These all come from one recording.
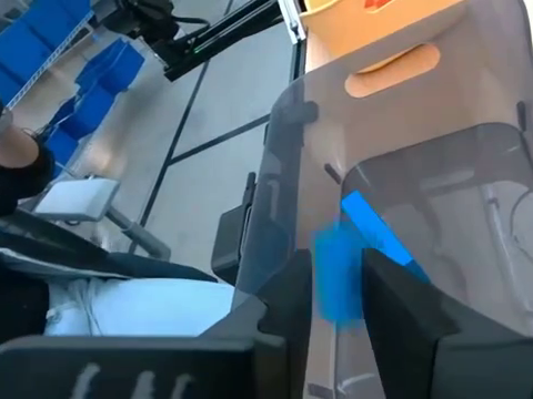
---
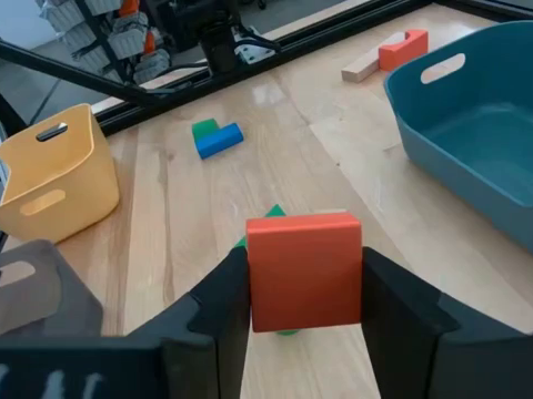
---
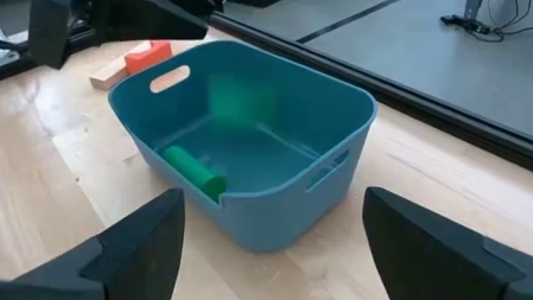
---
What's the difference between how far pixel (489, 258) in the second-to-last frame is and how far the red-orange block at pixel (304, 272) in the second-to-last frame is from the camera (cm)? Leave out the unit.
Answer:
15.6
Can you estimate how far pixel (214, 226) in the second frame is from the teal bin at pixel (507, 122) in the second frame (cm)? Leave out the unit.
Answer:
29.5
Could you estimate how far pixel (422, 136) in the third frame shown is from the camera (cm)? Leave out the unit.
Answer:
37.1
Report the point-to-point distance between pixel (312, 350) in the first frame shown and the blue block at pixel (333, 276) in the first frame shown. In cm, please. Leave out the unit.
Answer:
12.3
